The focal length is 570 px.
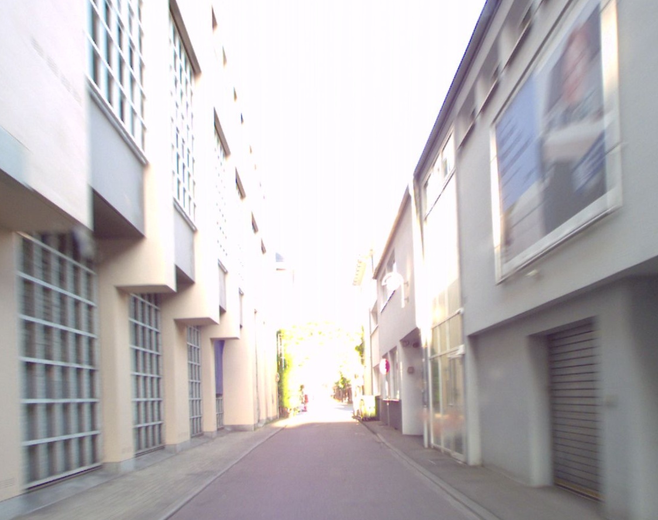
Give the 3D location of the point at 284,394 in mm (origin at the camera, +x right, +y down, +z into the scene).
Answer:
(-3222, 9381, 39012)

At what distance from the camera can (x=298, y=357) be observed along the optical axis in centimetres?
4002

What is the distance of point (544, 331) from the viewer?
8.27 meters

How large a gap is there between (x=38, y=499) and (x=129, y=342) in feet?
14.2

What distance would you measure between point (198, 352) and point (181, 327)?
4.09 meters

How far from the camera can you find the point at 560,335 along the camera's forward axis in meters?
8.57

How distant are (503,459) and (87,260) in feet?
28.2

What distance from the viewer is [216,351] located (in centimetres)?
2305

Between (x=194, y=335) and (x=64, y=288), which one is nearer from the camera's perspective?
(x=64, y=288)

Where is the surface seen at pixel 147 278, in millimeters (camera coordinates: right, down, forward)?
(-3549, 391, 11080)

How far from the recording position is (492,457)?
10225 mm

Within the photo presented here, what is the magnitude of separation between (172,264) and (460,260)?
233 inches

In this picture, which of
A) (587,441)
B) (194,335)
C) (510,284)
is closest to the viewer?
(587,441)

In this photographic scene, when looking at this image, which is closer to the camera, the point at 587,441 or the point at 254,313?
the point at 587,441

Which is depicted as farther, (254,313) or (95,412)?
(254,313)

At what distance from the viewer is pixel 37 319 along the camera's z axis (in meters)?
8.52

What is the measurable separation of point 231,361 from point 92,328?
1413cm

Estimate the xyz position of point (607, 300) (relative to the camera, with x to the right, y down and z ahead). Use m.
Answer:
(3.07, 0.48, 6.47)

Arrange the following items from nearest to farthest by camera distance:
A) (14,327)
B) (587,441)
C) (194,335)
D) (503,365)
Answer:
(587,441) < (14,327) < (503,365) < (194,335)

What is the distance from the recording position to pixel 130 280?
11.1 meters

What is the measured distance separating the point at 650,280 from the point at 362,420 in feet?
89.4

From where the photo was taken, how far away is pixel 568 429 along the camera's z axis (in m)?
8.19

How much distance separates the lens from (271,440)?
18.8 metres
